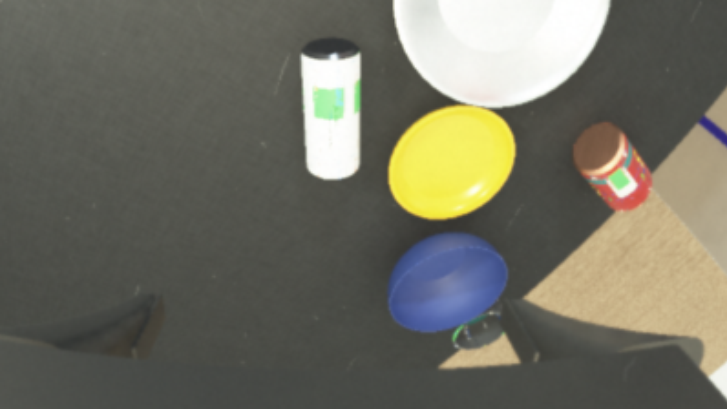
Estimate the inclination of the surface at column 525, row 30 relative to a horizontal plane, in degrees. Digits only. 1
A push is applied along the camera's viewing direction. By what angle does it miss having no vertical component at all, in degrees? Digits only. 50
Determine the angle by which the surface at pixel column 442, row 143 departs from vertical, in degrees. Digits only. 90
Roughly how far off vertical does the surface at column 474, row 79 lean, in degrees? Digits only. 61
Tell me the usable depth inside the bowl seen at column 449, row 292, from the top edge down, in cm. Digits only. 6.1
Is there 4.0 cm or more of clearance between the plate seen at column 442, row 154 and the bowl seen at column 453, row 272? Nope
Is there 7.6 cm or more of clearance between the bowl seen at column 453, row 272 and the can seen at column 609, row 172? Yep
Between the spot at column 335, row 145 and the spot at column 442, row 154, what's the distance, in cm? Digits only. 14.9
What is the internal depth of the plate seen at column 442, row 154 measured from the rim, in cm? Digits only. 1.6
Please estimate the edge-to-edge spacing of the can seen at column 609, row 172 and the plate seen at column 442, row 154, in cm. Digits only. 8.6
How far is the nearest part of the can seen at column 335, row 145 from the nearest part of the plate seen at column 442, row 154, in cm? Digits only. 3.8
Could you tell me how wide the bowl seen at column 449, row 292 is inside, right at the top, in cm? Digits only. 15.5
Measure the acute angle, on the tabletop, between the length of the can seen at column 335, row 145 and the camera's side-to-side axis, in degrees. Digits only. 89
